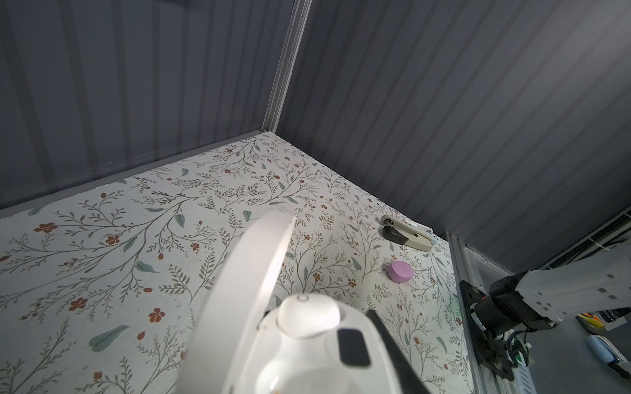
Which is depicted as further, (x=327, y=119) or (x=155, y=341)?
(x=327, y=119)

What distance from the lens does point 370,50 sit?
25.16 inches

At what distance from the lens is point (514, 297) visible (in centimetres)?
41.0

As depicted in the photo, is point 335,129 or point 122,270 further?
point 335,129

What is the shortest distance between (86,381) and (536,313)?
2.097 ft

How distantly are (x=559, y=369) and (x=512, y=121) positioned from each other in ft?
1.802

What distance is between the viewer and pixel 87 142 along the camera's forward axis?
1.199 ft

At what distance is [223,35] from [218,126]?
0.215 meters

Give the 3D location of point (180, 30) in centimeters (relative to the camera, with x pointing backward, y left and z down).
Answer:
(-40.5, 24.7, -28.6)

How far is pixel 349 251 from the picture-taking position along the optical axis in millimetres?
501

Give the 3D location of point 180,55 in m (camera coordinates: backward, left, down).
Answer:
(-0.428, 0.262, -0.256)

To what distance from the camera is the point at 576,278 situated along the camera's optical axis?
311 millimetres

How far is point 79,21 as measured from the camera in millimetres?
290

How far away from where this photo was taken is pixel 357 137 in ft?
2.456

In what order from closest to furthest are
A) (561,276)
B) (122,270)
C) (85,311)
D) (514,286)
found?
1. (85,311)
2. (122,270)
3. (561,276)
4. (514,286)

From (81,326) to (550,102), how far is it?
0.950 m

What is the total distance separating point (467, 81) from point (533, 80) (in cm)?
13.8

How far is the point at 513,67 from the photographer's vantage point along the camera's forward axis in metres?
0.540

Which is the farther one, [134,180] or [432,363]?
[134,180]

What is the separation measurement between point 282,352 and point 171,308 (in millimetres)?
301

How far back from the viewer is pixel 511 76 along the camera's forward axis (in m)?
0.547

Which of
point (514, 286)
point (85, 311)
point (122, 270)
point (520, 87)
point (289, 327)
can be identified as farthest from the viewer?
point (520, 87)

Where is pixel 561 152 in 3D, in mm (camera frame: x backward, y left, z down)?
(-568, -633, -106)
